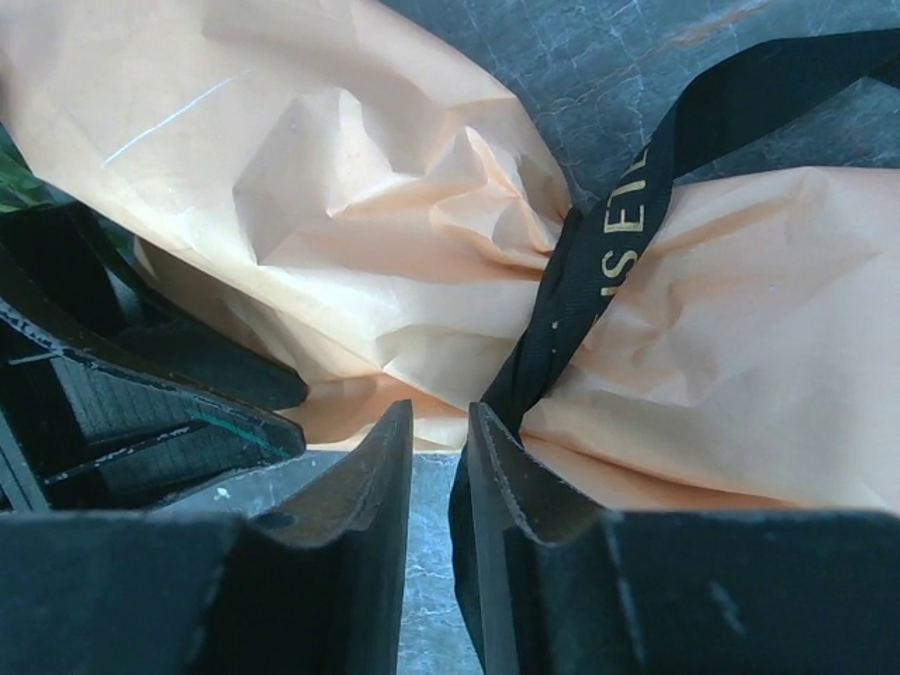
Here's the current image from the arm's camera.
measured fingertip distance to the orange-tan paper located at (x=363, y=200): 64 millimetres
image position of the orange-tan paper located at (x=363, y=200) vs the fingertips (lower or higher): higher
